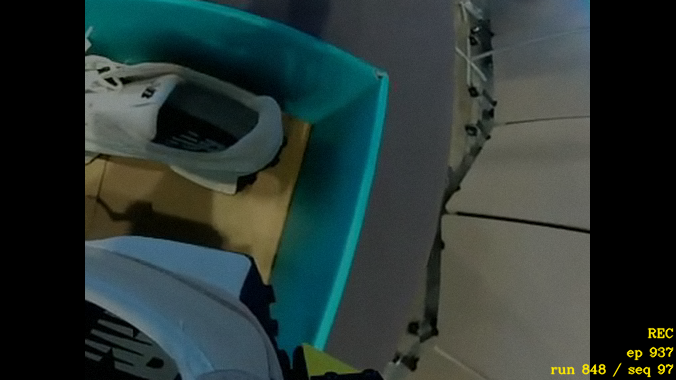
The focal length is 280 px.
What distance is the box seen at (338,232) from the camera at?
8.0in.
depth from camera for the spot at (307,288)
8.5in.
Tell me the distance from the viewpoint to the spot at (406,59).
16.4in.
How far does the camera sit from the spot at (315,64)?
8.2in.
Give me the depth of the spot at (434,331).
54.0in.
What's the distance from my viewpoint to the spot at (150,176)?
9.6in.
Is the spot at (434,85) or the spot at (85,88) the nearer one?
The spot at (85,88).
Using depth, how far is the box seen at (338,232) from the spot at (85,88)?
9.3in.
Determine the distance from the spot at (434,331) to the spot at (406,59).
56.3in.
